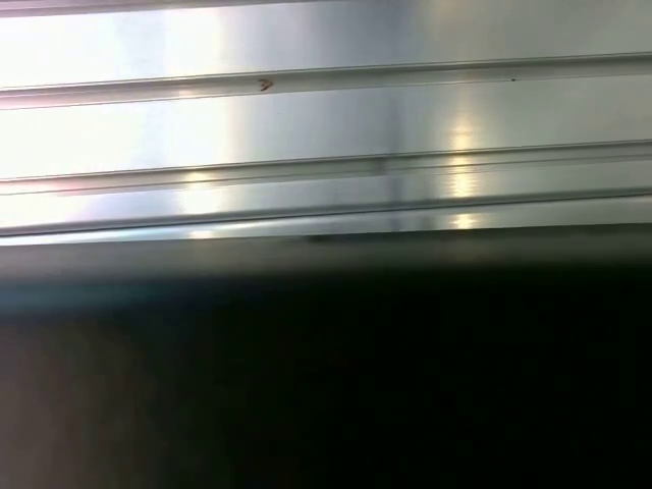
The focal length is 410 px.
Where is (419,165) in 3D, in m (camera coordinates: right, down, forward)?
(0.045, -0.039, 0.190)

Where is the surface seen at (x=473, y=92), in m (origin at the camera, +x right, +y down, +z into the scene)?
(0.068, -0.072, 0.184)

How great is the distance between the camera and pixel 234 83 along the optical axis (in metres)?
0.182

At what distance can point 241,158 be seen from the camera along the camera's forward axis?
18.6 cm

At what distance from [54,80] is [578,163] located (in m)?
0.242

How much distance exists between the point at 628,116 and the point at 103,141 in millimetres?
241

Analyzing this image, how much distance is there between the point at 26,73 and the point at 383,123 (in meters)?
0.159

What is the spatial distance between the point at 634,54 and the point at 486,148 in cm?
7.7

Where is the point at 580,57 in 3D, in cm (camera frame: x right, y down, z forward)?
(11.6, -8.7, 18.1)

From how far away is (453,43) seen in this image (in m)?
0.180

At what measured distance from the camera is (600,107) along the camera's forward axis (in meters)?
0.185

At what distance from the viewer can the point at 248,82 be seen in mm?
182

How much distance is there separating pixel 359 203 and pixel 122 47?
4.95 inches

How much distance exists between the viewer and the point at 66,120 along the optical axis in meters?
0.180

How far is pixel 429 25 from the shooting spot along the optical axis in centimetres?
17.9

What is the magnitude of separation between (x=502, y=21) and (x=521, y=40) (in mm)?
12

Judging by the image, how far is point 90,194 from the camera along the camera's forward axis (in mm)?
184

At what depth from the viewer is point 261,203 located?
0.188 m
